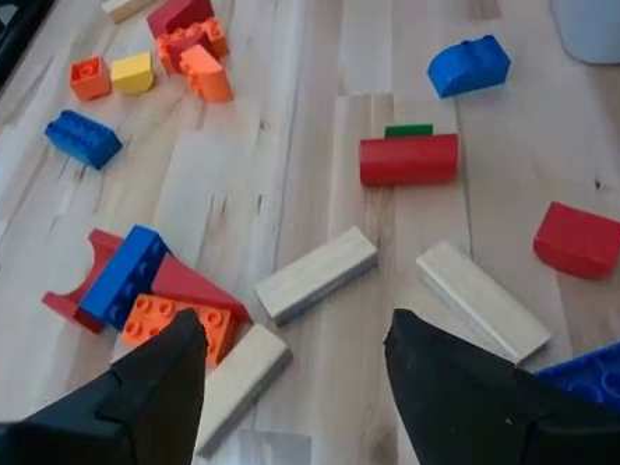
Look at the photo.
Does the orange block @ (88,78) stretch wider than 2.6 inches?
No.
Tell me how far into the scene the red block @ (578,239) sits, measured from the camera. Give it in inches. Leave out the unit.
9.5
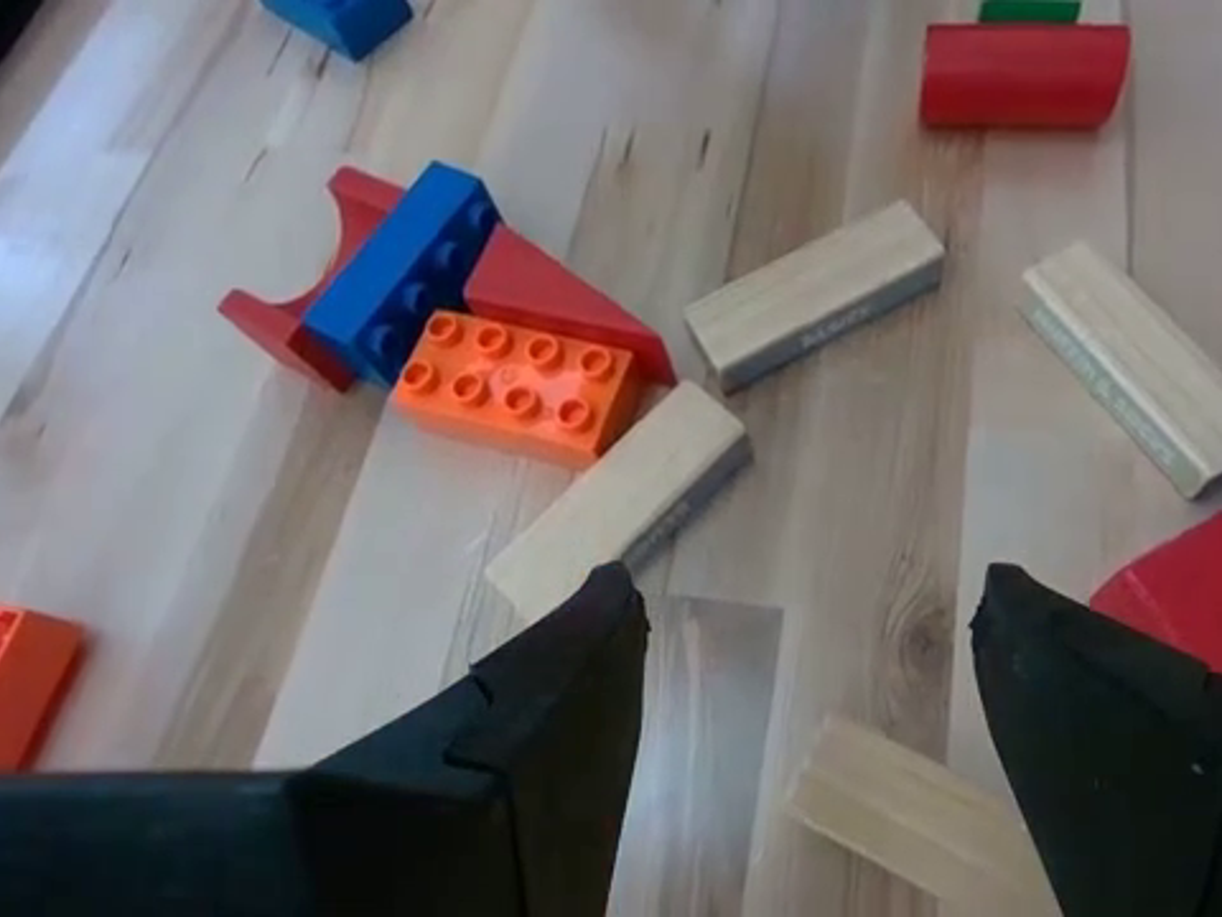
Tell me how far into the scene the orange block @ (510,385) sits, measured from the camera. Give it in inches. Leave out the unit.
9.1
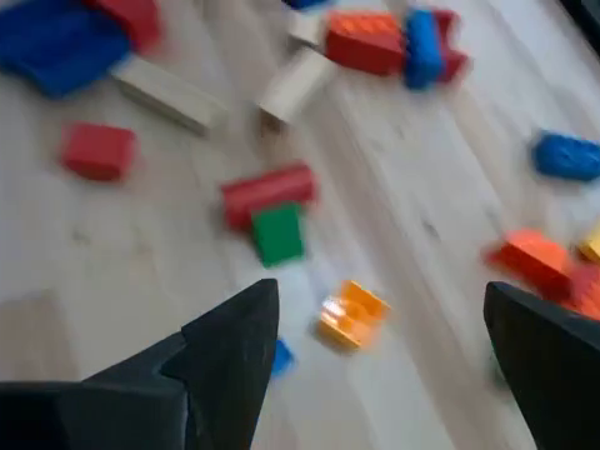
Tell me how far into the scene the green block @ (275,220) sits, measured from the camera. Give it in inches. Leave out the unit.
10.1
